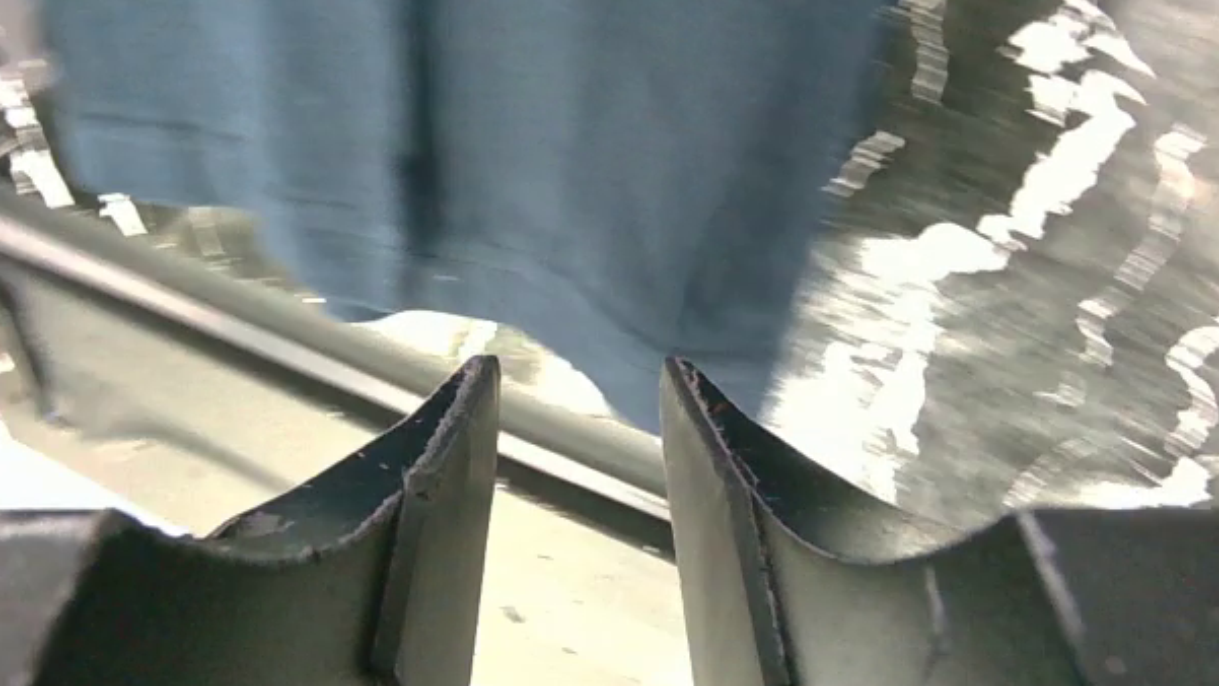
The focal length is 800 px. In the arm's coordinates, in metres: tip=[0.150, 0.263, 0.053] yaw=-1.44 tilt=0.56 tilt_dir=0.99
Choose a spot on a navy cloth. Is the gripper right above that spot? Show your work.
Navy cloth: at (518, 47)
Going straight down, the gripper lands at: (661, 271)
Error right in the image ~ -0.034 m
Error up in the image ~ 0.049 m
Image right, in the arm's axes = (cos(yaw), sin(yaw)) = (cos(-1.44), sin(-1.44)) = (0.130, -0.991)
Image up, in the arm's axes = (-sin(yaw), cos(yaw)) = (0.991, 0.130)
Move = error right * image right + error up * image up = -0.034 * (0.130, -0.991) + 0.049 * (0.991, 0.130) = (0.044, 0.040) m
New position = tip + move = (0.150, 0.263) + (0.044, 0.040) = (0.194, 0.303) m
Distance to move = sqrt(0.044**2 + 0.040**2) = 0.059 m
Lined up (within 0.02 m)? 0.059 >= 0.02, so no
